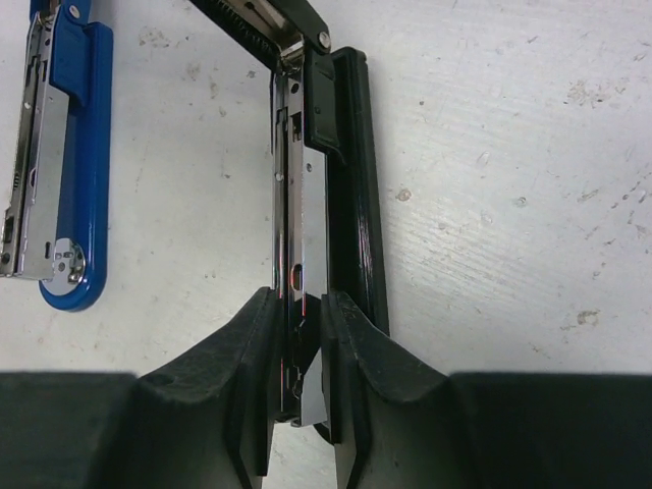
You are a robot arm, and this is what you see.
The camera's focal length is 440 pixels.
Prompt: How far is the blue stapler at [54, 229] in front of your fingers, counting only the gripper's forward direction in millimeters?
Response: 56 millimetres

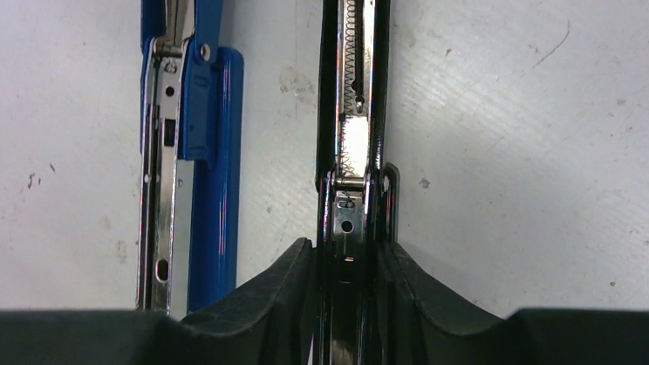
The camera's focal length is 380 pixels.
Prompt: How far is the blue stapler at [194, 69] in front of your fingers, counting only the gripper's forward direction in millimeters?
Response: 46 millimetres

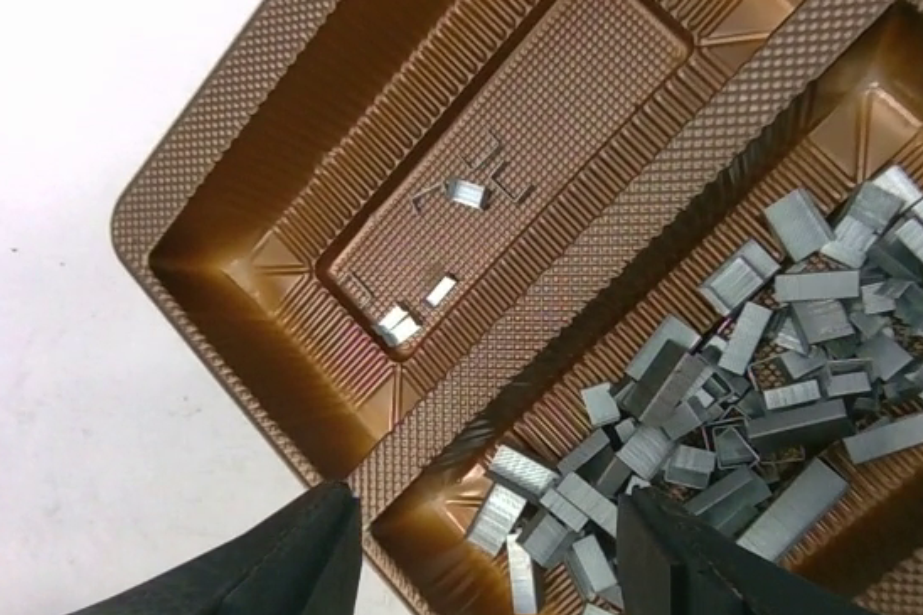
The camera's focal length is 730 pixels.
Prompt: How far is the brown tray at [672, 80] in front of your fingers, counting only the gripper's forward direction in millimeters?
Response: 130 millimetres

